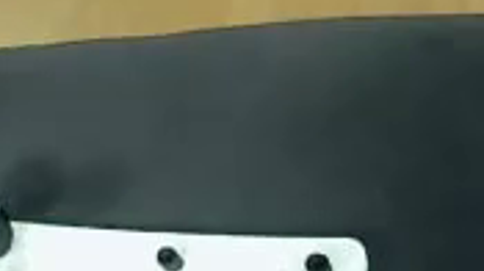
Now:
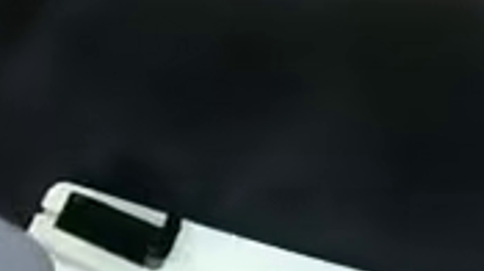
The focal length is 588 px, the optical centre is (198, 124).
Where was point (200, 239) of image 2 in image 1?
[34, 232]
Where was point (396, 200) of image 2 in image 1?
[171, 182]
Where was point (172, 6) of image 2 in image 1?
[33, 88]
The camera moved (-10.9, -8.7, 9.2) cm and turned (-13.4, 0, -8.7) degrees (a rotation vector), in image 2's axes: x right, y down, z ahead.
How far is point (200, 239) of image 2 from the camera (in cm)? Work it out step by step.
Match in image 1: (34, 232)
Lens distortion: too large to triangulate
Depth ~ 27.4 cm
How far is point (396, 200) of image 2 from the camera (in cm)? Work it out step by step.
Match in image 1: (171, 182)
Lens distortion: too large to triangulate
Depth ~ 26.4 cm
